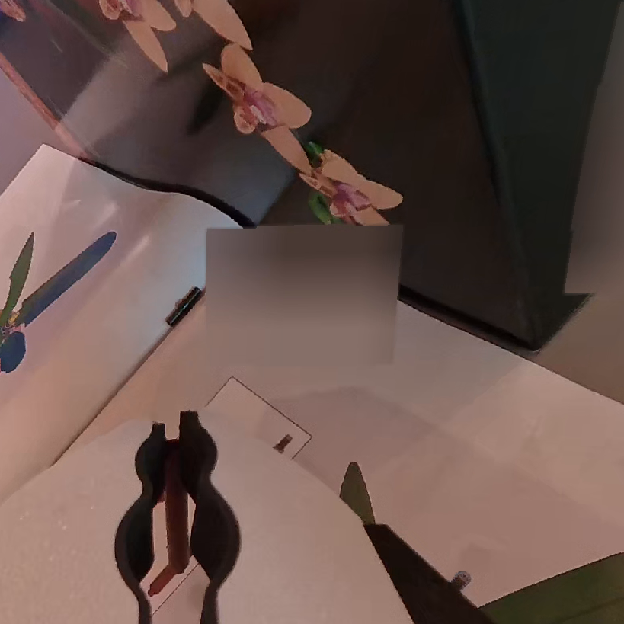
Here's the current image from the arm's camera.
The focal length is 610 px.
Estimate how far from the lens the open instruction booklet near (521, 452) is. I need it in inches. 5.8 inches.
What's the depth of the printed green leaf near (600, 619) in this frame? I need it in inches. 4.7 inches.
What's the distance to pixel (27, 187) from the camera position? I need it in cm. 33.9 centimeters.
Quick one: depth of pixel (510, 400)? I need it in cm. 15.6 centimeters.
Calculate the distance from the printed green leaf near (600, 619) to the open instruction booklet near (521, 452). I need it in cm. 3.8 centimeters.
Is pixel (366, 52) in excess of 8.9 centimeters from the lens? Yes.
